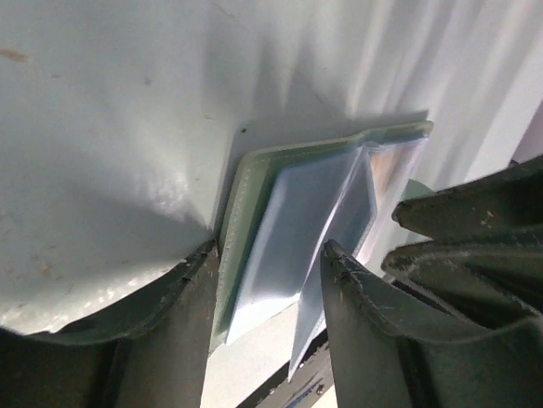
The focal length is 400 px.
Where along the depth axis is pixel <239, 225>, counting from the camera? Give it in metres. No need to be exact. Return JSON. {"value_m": 0.15}
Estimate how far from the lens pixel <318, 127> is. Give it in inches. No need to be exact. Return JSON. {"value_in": 6}
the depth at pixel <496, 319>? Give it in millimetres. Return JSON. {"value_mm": 178}
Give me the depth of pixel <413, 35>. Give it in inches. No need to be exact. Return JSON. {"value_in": 7}
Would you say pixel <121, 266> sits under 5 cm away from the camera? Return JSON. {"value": false}
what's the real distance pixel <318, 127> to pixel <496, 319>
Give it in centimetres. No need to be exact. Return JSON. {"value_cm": 12}
